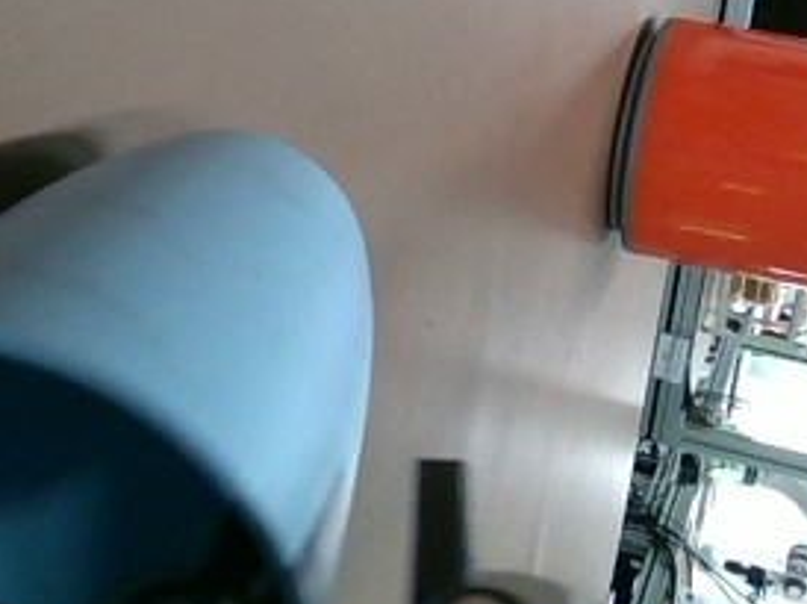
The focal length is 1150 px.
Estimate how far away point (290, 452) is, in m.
0.15
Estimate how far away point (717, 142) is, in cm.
77.0
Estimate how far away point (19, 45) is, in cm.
19.7
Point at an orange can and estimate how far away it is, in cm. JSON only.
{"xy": [770, 154], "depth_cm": 75.8}
